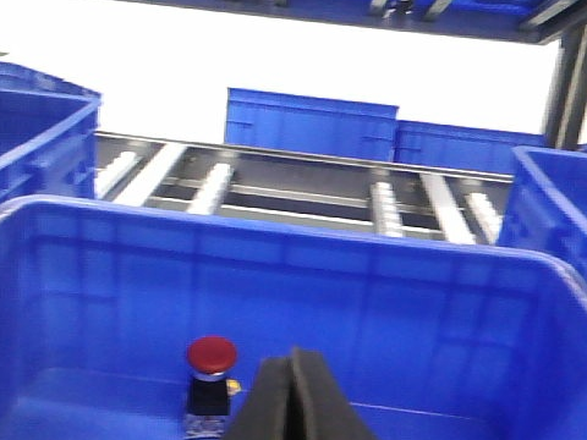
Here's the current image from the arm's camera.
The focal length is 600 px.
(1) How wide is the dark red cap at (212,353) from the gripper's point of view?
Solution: 3.6 centimeters
